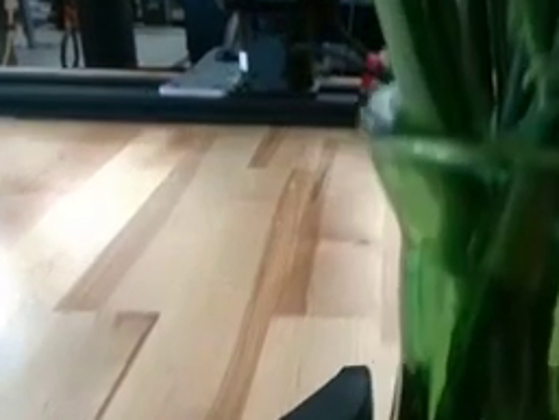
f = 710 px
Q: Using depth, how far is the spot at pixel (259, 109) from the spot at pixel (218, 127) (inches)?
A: 1.3in.
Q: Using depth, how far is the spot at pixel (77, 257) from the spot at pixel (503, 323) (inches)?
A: 11.6in.
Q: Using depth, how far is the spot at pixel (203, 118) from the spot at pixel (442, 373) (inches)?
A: 19.2in.
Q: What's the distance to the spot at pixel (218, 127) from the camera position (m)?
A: 0.538m.
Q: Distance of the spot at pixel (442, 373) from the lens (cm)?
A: 7.5cm.
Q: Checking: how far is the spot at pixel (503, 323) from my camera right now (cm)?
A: 7.0cm.
